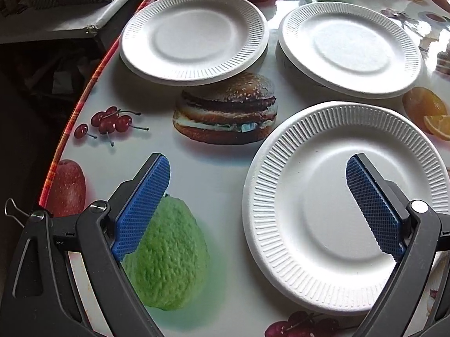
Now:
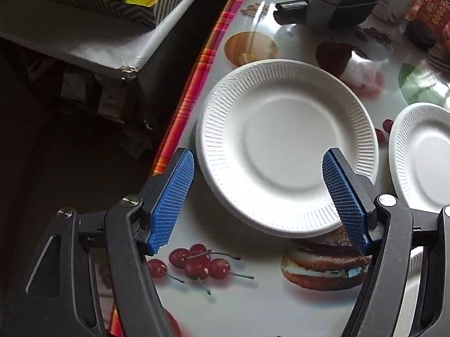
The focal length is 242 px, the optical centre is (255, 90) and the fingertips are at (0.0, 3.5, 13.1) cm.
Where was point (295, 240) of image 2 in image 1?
[185, 95]
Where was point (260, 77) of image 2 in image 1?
[171, 3]
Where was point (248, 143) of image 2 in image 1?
[157, 39]
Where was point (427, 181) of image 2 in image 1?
[334, 53]
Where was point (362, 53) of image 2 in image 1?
out of view
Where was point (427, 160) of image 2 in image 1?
[334, 39]
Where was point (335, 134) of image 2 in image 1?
[230, 27]
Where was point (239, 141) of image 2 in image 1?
[150, 38]
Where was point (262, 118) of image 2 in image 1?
[170, 24]
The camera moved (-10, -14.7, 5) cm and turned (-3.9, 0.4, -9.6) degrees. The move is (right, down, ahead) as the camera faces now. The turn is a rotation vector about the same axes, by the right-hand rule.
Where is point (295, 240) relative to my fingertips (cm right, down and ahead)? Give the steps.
Same point in image 1: (185, 95)
Lens distortion: too large to triangulate
Estimated depth ≈ 17.4 cm
Right of the camera ≈ 3.4 cm
Down from the camera ≈ 12.7 cm
From the fingertips = (right, down, depth) - fingertips = (3.4, 12.7, 17.4) - (0.0, 3.5, 13.1) = (3.4, 9.2, 4.3) cm
Is that point where the fingertips would close? no
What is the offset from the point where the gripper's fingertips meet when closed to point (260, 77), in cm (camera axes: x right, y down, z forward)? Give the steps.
Same point in image 1: (171, 3)
Lens distortion: too large to triangulate
Estimated depth ≈ 24.6 cm
Right of the camera = (x - centre x) * depth / focal length = (260 - 255) * 24.6 / 242 = 0.5 cm
Down from the camera = (y - centre y) * depth / focal length = (77 - 90) * 24.6 / 242 = -1.3 cm
From the fingertips = (right, down, depth) - fingertips = (0.5, -1.3, 24.6) - (0.0, 3.5, 13.1) = (0.5, -4.8, 11.5) cm
Is that point where the fingertips would close? no
